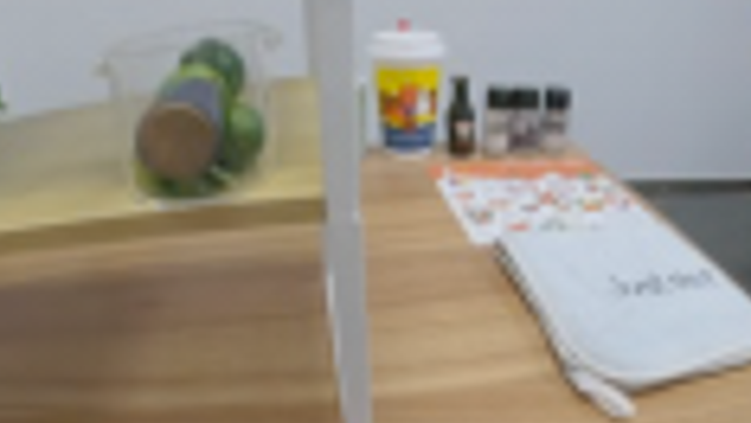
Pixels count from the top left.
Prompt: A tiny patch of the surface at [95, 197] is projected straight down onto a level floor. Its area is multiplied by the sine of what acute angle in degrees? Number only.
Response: 90

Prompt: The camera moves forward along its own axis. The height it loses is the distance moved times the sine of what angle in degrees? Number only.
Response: 26

